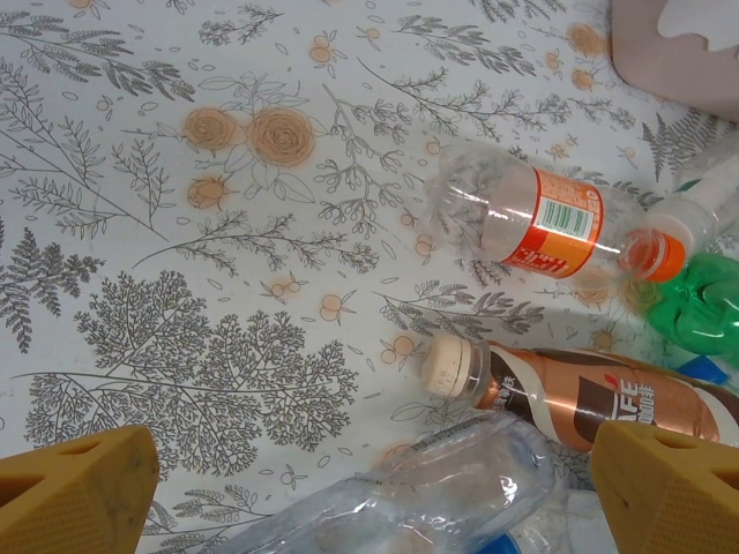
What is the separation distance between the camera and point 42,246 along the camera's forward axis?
226 millimetres

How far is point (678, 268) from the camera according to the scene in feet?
0.89

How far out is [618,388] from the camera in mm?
226

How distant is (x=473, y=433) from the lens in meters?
0.22

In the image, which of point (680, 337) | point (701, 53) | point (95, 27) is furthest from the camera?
point (701, 53)

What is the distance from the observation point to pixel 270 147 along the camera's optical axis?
26.9 cm

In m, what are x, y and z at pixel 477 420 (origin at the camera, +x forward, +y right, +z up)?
(0.231, 0.058, -0.073)

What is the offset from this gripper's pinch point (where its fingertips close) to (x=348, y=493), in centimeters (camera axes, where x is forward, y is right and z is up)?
(12.3, -1.0, -6.9)

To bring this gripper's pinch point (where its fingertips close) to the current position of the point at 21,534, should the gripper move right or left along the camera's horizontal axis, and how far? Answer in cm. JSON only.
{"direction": "left", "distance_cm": 4.8}

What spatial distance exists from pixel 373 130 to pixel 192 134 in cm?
10.9

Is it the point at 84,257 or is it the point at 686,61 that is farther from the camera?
the point at 686,61

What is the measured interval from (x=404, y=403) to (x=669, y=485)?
189 millimetres

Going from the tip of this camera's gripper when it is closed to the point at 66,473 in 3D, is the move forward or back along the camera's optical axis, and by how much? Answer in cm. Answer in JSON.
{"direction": "back", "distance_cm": 2.3}

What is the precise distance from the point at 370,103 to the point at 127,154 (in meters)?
0.15

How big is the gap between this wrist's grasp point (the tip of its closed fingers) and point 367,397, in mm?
160

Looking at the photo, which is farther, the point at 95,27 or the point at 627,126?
the point at 627,126

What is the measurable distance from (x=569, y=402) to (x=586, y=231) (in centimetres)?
8.9

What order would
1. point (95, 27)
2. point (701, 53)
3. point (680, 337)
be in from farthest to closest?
1. point (701, 53)
2. point (680, 337)
3. point (95, 27)

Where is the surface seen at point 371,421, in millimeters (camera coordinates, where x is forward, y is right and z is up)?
(248, 4, -79)

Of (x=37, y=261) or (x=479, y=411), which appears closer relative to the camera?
(x=37, y=261)

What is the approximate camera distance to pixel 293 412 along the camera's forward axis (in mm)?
239

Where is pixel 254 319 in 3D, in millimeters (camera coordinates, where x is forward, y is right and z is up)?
(244, -59, -23)

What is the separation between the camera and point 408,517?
208 millimetres

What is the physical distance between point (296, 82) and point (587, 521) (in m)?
0.29

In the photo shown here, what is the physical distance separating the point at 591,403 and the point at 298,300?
160 millimetres

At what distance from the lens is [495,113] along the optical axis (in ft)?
1.04

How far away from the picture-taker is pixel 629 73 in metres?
0.34
